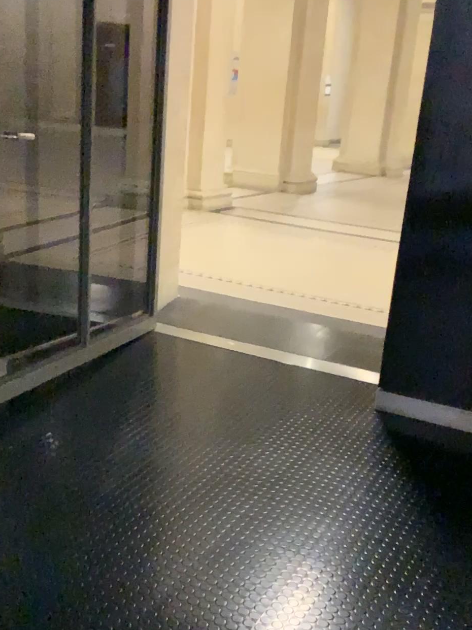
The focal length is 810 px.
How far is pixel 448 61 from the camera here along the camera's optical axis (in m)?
3.14

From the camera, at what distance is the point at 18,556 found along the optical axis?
241cm

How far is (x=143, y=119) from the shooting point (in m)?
4.02

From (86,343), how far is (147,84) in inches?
51.1

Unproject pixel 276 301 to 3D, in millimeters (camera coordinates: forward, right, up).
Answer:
(4943, 249, 81)

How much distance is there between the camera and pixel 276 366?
13.1 feet

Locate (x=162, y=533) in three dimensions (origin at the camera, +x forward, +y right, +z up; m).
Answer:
(2.57, -0.23, -0.70)

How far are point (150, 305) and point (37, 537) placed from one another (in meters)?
2.01

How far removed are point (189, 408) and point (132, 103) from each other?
59.3 inches

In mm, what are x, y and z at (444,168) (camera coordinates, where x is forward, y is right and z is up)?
(3241, 829, 582)

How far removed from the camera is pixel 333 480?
2958 millimetres

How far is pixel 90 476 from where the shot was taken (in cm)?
286

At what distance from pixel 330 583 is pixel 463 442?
3.83 ft

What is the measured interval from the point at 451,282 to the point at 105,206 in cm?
157

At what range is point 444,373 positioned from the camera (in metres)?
3.42

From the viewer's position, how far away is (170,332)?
4.39 m

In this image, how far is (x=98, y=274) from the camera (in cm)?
376
